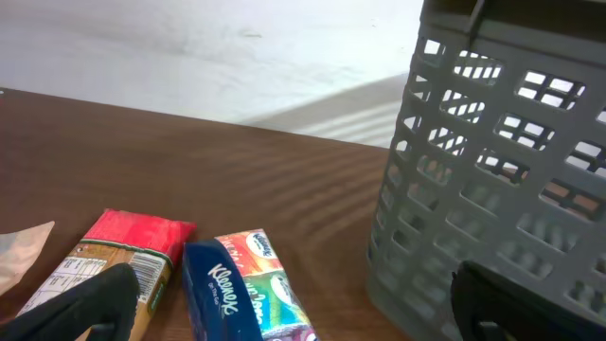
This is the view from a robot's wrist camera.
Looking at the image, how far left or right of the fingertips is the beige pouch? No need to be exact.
Probably 24 centimeters left.

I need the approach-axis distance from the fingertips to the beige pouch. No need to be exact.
13 centimeters.

